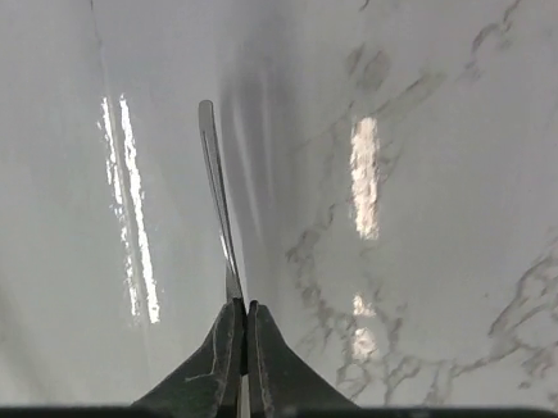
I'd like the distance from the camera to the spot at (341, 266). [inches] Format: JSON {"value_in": 6.8}
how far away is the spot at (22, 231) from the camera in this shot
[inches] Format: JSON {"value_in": 6.6}
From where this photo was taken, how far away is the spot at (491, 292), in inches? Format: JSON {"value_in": 6.9}
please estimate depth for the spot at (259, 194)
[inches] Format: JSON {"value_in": 6.5}
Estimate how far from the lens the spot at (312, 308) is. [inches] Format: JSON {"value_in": 6.9}
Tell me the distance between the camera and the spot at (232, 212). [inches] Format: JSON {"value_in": 6.5}
